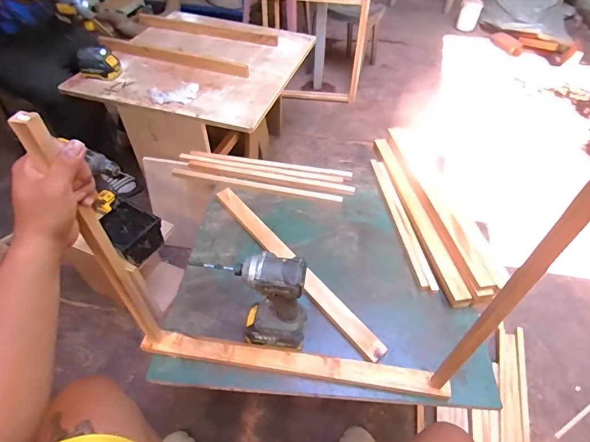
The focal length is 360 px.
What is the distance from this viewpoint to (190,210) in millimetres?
1346

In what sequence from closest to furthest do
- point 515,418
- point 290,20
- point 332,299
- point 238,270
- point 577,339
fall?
point 238,270 < point 332,299 < point 515,418 < point 577,339 < point 290,20

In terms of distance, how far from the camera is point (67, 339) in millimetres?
1248

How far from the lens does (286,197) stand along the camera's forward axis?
1023mm

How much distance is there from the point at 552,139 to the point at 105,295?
8.649ft

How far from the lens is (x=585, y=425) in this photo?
40.21 inches

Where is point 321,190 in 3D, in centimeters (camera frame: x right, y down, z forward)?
(7.7, -8.7, 103.0)

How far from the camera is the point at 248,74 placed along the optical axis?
1.26 meters

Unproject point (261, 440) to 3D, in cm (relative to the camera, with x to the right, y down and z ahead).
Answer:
(-9.2, 61.0, 101.0)

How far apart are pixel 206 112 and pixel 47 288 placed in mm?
819

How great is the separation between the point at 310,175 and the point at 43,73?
115.7cm

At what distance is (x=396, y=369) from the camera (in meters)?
0.68

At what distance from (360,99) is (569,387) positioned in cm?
176.4

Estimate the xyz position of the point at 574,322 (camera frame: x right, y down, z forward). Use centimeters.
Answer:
(99.2, 35.9, 121.7)

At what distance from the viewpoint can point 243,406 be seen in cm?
107.0

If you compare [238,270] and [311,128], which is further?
[311,128]

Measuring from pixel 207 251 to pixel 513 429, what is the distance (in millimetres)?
998

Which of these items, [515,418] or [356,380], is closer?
[356,380]

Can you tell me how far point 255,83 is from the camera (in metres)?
1.24

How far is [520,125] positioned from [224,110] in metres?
2.12

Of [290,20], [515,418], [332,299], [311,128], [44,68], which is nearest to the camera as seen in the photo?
[332,299]

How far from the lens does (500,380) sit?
1.07m

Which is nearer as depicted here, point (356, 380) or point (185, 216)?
point (356, 380)
